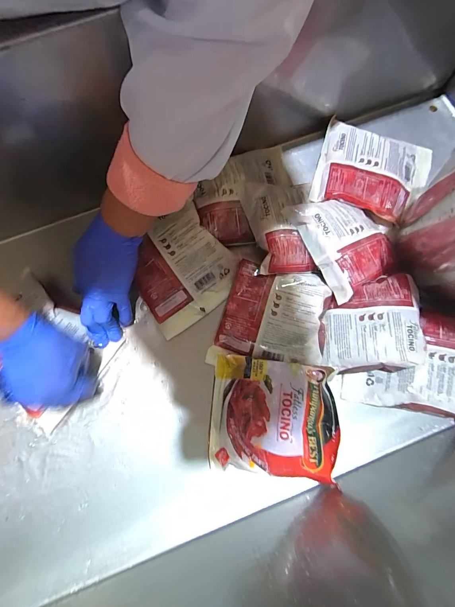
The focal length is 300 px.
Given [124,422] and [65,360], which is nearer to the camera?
[65,360]

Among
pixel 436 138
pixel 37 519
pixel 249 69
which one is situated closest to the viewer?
pixel 249 69

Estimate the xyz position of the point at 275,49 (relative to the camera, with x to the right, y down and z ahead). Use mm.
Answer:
(34, -176, 211)

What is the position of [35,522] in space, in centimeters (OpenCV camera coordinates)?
(-23.5, 26.7, 37.1)

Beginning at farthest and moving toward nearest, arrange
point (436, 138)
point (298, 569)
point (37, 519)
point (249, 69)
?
point (436, 138)
point (37, 519)
point (298, 569)
point (249, 69)

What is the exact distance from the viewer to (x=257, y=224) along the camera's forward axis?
1.363 ft

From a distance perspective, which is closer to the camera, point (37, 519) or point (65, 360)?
point (65, 360)

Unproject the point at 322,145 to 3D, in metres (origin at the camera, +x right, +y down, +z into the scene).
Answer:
(0.143, -0.237, 0.455)

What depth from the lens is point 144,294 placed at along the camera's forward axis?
1.398ft

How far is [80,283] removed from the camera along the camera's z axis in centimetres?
39.8

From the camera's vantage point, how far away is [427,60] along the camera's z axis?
482mm

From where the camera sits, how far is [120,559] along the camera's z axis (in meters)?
0.36

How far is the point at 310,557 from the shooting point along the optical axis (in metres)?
0.34

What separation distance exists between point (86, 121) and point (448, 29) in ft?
1.81

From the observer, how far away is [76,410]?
1.320 feet

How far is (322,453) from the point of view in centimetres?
35.1

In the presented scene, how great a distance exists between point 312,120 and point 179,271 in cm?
31.4

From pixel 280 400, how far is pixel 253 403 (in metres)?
0.03

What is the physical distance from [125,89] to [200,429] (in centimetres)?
38.0

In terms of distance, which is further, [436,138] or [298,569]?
[436,138]

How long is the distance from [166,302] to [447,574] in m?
0.45

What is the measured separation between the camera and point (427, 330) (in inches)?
15.05

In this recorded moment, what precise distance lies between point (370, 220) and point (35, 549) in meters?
0.59
